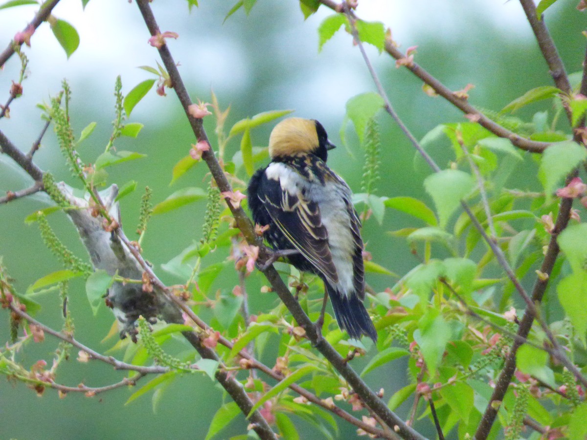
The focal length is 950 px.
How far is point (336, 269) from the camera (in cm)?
71.7
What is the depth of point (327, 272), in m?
0.703
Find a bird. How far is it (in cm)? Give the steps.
Pixel: (313, 219)
Edge pixels: (278, 124), (358, 337)
Apparent size = √((358 − 278)² + (337 − 124)²) = 228 px
Real size ≈ 18.1 cm
Depth = focal length × real size / apparent size = 950 × 18.1 / 228 = 75.4 cm
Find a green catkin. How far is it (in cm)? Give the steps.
Pixel: (371, 157)
Edge pixels: (369, 193), (373, 118)
Apparent size = √((373 − 369)² + (193 − 118)²) = 75 px
Real size ≈ 4.7 cm
Depth = focal length × real size / apparent size = 950 × 4.7 / 75 = 59.5 cm
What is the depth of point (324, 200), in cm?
76.8
